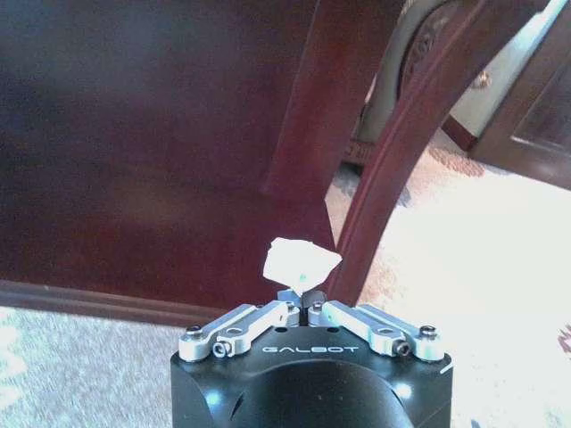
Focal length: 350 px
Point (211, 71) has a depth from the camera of 62.6 cm.
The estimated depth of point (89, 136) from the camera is 67.1 cm.
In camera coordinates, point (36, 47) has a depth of 57.2 cm.
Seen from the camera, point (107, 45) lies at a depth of 58.4 cm.
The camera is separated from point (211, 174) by 74.5 cm.
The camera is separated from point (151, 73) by 61.5 cm.
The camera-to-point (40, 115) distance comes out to 63.8 cm.
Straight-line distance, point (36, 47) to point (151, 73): 18.2 cm.
